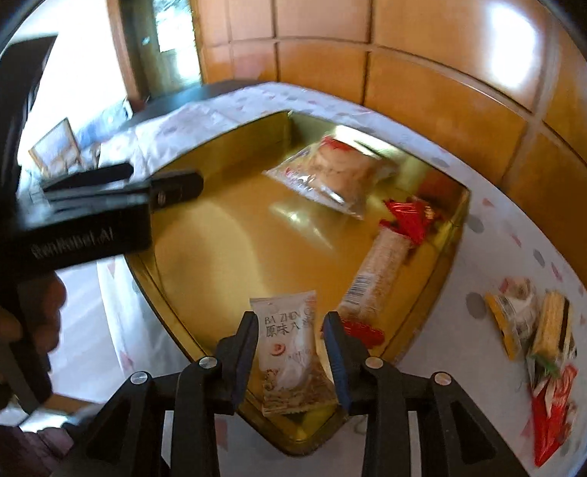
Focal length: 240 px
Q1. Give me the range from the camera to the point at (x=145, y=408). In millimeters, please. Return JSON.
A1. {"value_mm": 44}

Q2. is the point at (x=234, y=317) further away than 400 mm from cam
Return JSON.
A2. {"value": false}

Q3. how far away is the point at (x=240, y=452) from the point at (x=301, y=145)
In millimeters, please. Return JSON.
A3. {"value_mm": 359}

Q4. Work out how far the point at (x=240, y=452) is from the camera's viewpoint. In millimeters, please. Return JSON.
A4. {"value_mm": 101}

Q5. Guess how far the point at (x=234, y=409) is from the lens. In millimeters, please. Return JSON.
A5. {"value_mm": 57}

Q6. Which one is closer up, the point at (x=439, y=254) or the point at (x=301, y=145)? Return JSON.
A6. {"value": "point at (x=439, y=254)"}

